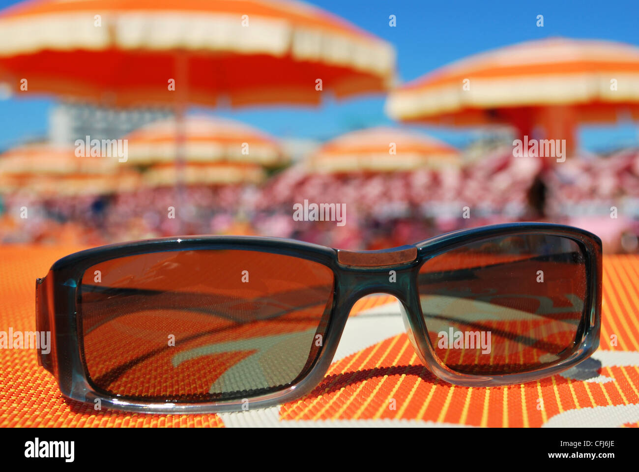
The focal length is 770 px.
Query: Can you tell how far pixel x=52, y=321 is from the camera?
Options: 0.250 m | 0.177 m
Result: 0.177 m
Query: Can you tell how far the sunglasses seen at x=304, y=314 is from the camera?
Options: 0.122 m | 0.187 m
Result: 0.187 m
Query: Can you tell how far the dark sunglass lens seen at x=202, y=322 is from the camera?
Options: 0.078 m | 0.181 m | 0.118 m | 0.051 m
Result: 0.181 m
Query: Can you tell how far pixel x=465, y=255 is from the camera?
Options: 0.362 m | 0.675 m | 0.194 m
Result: 0.194 m
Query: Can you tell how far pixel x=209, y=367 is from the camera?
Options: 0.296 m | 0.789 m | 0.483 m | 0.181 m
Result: 0.181 m
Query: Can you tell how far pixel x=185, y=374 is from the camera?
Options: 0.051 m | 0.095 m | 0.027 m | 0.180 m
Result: 0.180 m
